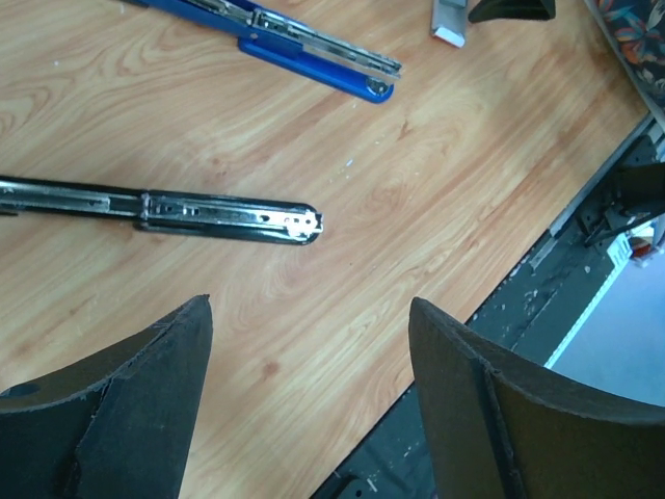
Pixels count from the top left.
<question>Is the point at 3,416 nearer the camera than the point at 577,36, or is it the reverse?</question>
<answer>Going with the point at 3,416.</answer>
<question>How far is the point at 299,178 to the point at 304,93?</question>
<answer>Roughly 3.0 inches in a straight line.</answer>
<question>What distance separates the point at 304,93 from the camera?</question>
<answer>I'd say 15.7 inches.</answer>
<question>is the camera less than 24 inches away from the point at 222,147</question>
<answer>Yep.</answer>
